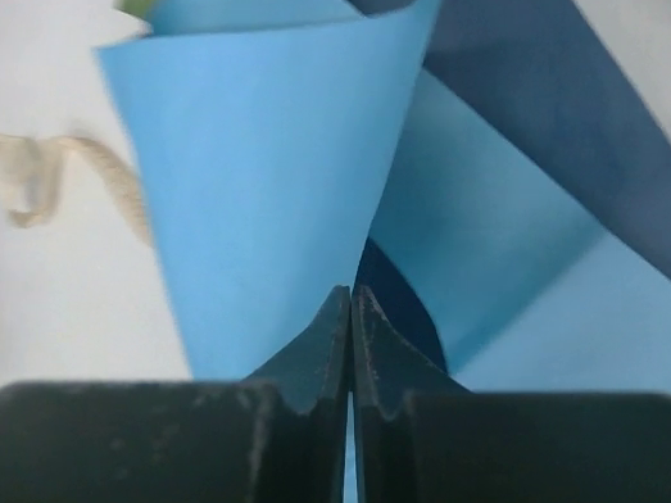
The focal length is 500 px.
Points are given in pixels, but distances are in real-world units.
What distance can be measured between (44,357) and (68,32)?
267mm

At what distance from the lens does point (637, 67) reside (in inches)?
9.31

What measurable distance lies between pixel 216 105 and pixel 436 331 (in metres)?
0.166

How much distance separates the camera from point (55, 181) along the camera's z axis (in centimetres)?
41.9

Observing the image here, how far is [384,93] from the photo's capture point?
9.26 inches

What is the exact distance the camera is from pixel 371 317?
0.114 m

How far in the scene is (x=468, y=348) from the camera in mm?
265

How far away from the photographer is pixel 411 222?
0.882 feet

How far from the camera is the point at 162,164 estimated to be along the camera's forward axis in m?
0.279

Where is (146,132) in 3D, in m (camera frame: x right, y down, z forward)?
(-0.104, -0.066, 0.279)

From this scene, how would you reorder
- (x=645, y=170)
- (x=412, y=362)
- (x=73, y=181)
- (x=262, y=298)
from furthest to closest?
(x=73, y=181), (x=262, y=298), (x=645, y=170), (x=412, y=362)

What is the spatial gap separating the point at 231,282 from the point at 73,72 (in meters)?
0.257

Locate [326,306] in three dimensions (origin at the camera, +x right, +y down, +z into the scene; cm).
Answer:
(-0.2, 1.3, 12.4)

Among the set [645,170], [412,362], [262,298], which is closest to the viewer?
[412,362]

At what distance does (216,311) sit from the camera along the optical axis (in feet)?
0.949

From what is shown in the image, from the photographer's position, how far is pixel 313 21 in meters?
0.248

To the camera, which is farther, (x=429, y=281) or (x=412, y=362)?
(x=429, y=281)

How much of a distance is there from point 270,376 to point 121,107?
0.818 ft

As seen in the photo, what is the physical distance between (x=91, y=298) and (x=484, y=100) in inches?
12.99

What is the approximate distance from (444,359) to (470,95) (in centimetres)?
14.1

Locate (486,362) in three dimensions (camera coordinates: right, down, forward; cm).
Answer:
(7.9, 5.7, 26.2)

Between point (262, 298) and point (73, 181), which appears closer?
point (262, 298)

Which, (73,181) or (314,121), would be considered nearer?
(314,121)
